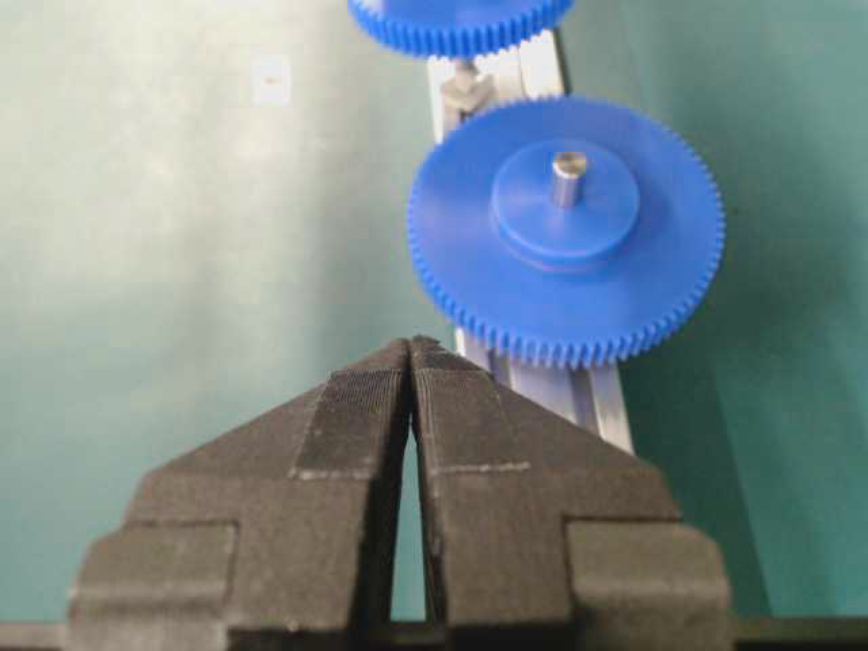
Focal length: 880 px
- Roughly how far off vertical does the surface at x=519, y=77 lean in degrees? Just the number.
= 81
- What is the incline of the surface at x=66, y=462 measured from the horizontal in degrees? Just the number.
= 0
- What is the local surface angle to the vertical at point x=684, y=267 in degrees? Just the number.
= 89
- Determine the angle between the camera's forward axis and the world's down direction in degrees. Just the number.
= 29
